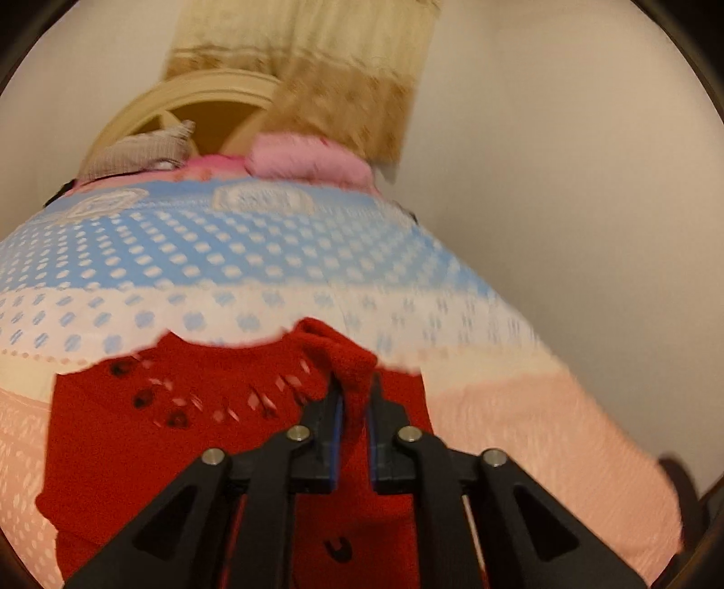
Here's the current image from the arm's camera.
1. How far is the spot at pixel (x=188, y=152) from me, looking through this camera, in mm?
~1151mm.
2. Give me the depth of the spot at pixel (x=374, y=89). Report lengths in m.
~1.260m.
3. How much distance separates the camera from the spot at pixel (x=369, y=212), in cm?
~89.8cm.
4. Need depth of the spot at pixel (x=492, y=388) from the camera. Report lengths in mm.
~351mm.
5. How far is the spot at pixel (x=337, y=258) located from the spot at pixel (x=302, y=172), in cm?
~69.9cm.
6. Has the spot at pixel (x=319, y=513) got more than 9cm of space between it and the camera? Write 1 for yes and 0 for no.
1
